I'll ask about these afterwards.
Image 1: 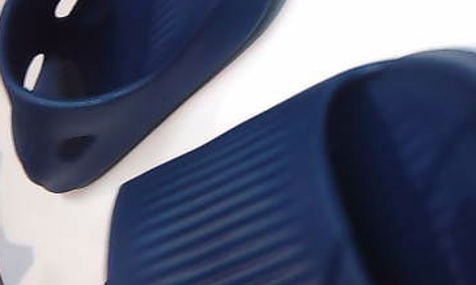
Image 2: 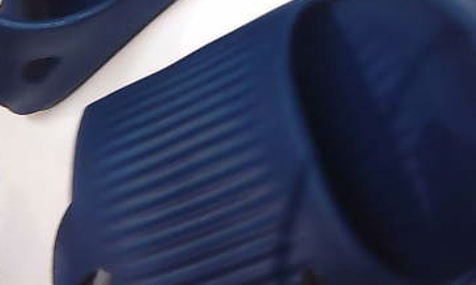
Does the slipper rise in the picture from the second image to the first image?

no

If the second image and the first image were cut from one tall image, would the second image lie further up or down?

down

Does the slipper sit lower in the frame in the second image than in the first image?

no

